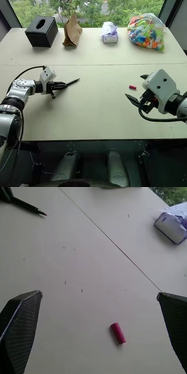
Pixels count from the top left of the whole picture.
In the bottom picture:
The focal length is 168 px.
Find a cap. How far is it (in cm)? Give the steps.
Pixel: (117, 333)
Endpoints: (113, 323), (122, 343)
Apparent size = √((122 - 113)² + (343 - 323)²) = 22 px
Real size ≈ 3.2 cm
Depth = focal length × real size / apparent size = 168 × 3.2 / 22 = 24.4 cm
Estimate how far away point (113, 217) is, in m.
0.45
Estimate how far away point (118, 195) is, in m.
0.52
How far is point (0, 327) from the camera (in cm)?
6.2
